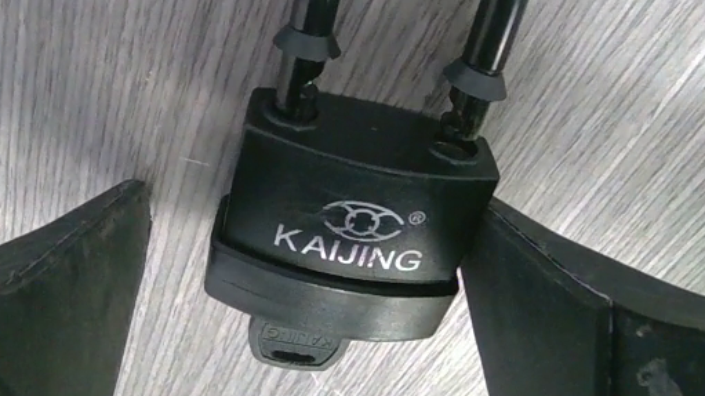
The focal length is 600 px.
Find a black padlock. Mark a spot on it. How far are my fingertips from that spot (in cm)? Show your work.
Where the fingertips would meet: at (301, 198), depth ≈ 14.9 cm
Black padlock: at (364, 177), depth ≈ 11.4 cm
Forward = object depth − fingertip depth = 11.4 − 14.9 = -3.5 cm
Right of the fingertips ≈ 1.3 cm
Down from the fingertips ≈ -0.8 cm
Total distance = √(forward² + right² + down²) = √((-3.5)² + 1.3² + (-0.8)²) = 3.8 cm
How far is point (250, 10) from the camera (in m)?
0.121
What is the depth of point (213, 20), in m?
0.123
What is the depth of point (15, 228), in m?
0.159
